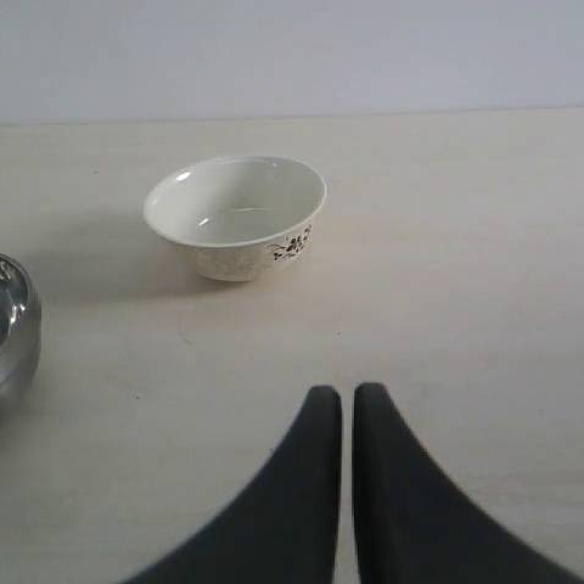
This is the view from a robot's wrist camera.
How far ahead of the fingertips, along the approach axis, is the white bowl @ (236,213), in inches?
Answer: 14.1 inches
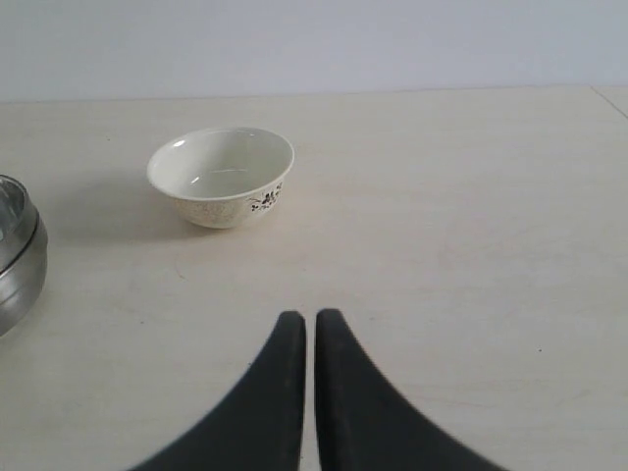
How far ahead of the fingertips, along the approach axis, is the white bowl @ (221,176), in inches?
Answer: 14.0 inches
